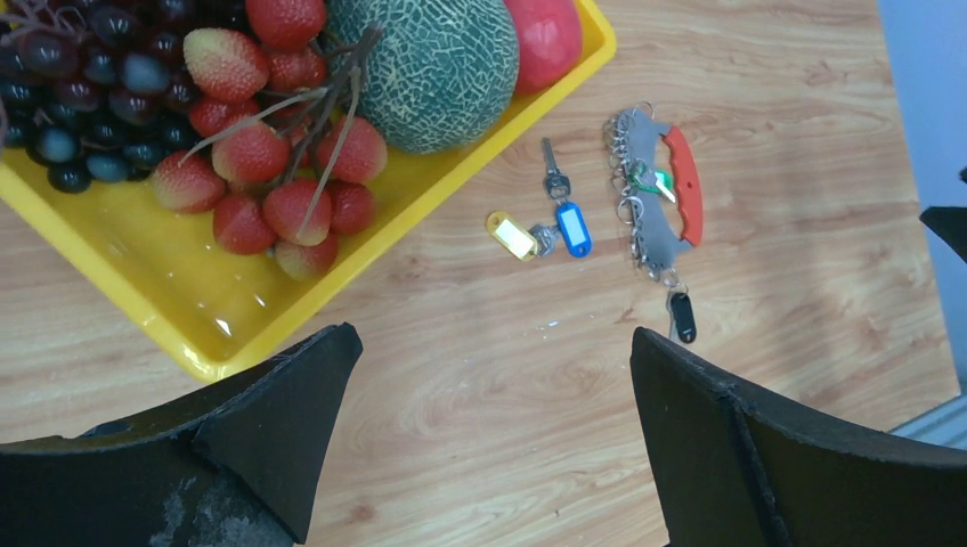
Suppose you trimmed away the left half of the picture. Would most of the yellow tray near <216, 304> remain?
No.
Which would a lidar pulse from the camera bounce back from sooner: the melon or the blue tag near <573, 227>?
The melon.
